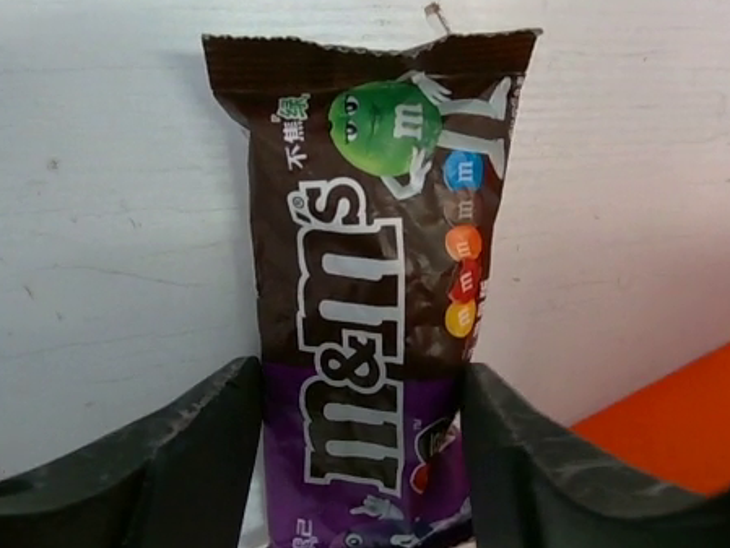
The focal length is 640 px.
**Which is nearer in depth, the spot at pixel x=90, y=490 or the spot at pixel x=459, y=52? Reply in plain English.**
Going with the spot at pixel x=90, y=490.

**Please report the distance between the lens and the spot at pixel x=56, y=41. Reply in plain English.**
It's 129 mm away.

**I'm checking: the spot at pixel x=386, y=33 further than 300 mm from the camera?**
no

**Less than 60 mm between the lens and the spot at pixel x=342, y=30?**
no

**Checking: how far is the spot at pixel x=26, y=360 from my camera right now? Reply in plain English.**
I'd say 138 mm.

